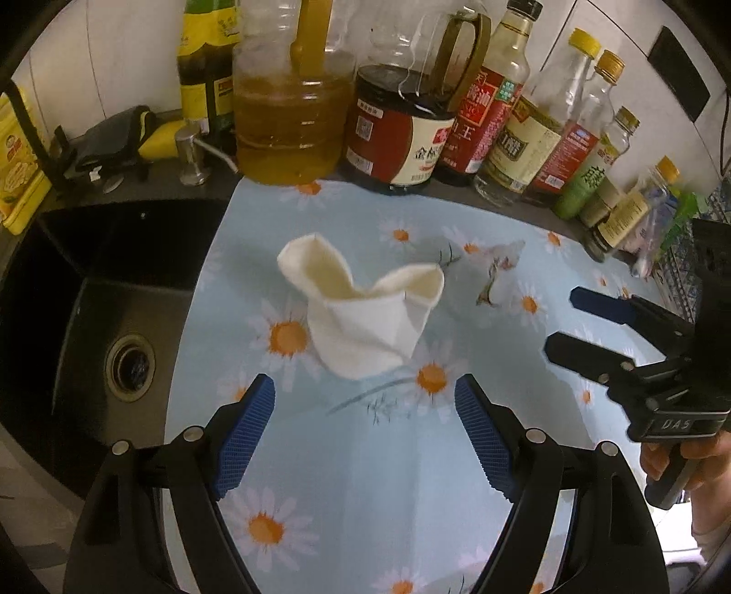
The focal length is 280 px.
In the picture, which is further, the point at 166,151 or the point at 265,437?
the point at 166,151

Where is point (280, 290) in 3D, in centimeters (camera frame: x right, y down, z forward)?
(-6.5, -1.1, 20.5)

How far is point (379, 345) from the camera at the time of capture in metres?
0.155

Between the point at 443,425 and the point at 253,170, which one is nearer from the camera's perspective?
the point at 443,425

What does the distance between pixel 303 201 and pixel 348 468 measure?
227 mm

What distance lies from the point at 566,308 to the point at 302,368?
0.276m

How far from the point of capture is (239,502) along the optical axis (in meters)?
0.134

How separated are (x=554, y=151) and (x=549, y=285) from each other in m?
0.162

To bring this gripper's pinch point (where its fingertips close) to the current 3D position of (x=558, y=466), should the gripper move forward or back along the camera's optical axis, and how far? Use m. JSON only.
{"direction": "back", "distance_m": 0.075}

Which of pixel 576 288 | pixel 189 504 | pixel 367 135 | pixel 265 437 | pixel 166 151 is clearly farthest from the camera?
pixel 166 151

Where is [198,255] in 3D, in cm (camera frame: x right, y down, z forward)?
(-21.0, -6.3, 30.4)

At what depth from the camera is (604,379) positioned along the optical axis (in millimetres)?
98

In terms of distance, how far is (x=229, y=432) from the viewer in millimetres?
74

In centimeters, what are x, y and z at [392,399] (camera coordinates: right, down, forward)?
(1.7, 6.4, 18.5)

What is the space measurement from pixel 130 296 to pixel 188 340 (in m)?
0.327

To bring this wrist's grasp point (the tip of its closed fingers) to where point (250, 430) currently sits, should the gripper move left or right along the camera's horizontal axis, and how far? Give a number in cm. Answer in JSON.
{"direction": "left", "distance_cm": 4.1}

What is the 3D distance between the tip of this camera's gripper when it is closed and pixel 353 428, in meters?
0.061

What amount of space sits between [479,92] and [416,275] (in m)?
0.210

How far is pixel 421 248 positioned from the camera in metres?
0.249

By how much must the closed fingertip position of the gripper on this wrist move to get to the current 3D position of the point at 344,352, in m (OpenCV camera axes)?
(-0.014, -0.006, 0.041)

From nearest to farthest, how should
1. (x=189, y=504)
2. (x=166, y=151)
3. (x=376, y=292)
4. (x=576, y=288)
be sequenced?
(x=189, y=504) → (x=376, y=292) → (x=576, y=288) → (x=166, y=151)

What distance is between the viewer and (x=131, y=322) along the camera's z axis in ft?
1.115

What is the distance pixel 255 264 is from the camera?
0.210 meters

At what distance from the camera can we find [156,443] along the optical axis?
0.278 meters

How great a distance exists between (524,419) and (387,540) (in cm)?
14.2

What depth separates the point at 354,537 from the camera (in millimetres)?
137
